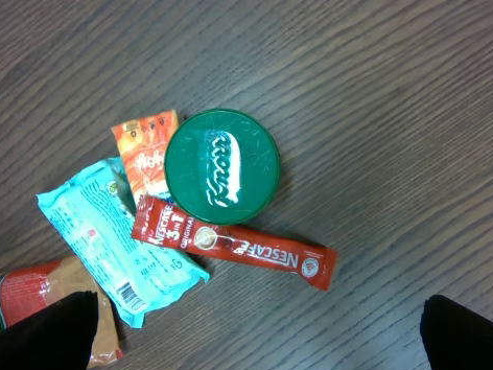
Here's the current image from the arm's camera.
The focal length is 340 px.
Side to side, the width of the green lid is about 65 mm.
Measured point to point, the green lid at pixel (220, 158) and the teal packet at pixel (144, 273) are 127 mm apart.
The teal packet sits 260 mm from the camera.
